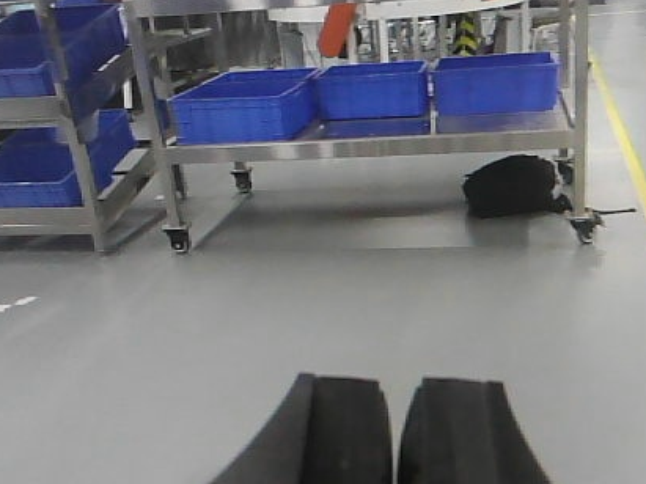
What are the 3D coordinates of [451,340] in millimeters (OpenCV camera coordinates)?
(329, 252, 1964)

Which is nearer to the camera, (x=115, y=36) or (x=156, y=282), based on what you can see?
(x=156, y=282)

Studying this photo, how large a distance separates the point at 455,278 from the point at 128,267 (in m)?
1.08

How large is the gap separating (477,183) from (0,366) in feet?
5.35

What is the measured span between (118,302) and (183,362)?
0.46 m

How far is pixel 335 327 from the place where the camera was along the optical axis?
2.09 m

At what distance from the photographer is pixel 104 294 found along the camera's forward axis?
7.986 ft

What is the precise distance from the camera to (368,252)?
255.2 centimetres

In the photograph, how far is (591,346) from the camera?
1.87 m

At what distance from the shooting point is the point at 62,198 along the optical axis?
268.9 cm

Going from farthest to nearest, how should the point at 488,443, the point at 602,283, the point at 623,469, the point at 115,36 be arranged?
the point at 115,36 → the point at 602,283 → the point at 623,469 → the point at 488,443

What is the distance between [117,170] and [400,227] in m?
1.18

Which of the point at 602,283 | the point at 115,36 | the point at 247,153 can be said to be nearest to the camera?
the point at 602,283

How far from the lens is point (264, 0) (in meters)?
2.38

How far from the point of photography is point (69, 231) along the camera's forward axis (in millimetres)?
2714

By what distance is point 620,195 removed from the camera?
2.83 m

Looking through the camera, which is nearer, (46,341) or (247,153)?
(46,341)

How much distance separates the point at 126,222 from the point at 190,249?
0.45m

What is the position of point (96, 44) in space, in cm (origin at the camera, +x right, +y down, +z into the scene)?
(-80.4, -70.3, 286.2)

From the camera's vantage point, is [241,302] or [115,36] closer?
[241,302]

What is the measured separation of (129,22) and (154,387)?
118.0 centimetres

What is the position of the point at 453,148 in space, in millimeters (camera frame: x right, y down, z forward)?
(416, -300, 2468)

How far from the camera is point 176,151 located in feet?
8.46
